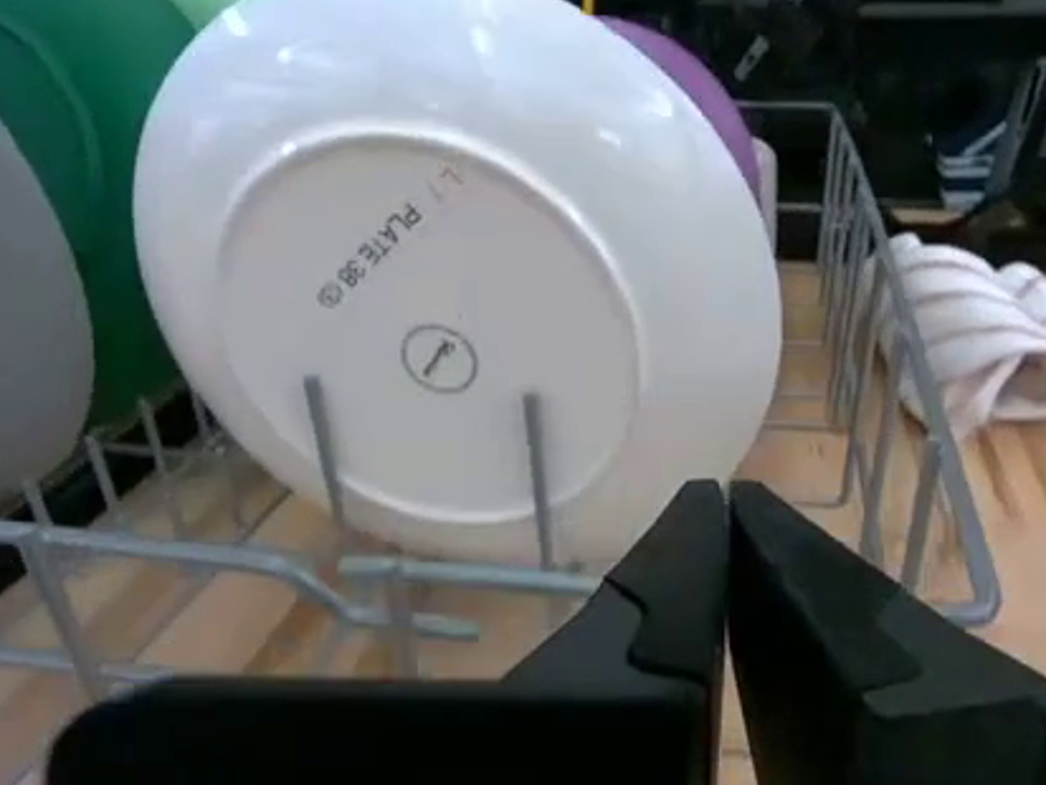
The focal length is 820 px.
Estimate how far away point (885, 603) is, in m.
0.071
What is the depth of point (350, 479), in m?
0.325
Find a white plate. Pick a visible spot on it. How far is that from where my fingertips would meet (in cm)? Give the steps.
Where the fingertips would meet: at (703, 521), depth ≈ 11.0 cm
White plate: at (457, 295), depth ≈ 26.4 cm
Ahead = object depth - fingertip depth = 26.4 - 11.0 = 15.4 cm
Right of the fingertips ≈ -6.5 cm
Down from the fingertips ≈ -4.6 cm
Distance = √(ahead² + right² + down²) = √(15.4² + (-6.5)² + (-4.6)²) = 17.3 cm
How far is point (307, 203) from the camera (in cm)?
25.6
